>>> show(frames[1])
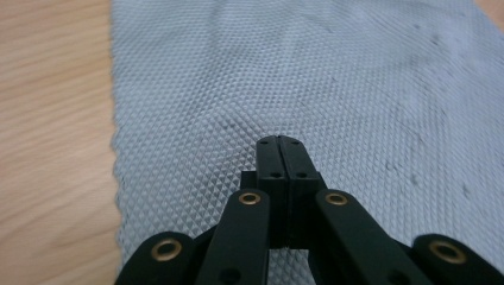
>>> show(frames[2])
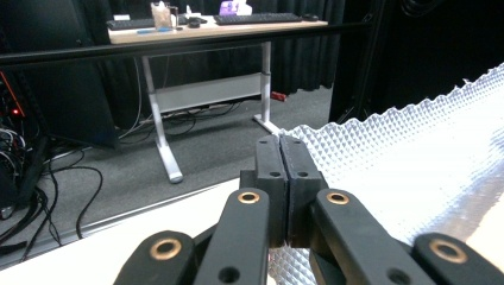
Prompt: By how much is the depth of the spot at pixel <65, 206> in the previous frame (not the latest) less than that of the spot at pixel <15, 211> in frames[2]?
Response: 103.6 centimetres

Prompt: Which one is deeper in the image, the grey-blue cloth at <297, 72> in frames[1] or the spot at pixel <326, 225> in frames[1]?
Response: the grey-blue cloth at <297, 72> in frames[1]

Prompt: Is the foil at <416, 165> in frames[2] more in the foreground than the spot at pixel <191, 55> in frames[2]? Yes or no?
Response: yes

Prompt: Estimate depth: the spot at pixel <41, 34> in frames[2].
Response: ~117.7 centimetres

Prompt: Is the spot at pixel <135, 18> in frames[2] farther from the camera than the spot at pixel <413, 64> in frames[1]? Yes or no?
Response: yes

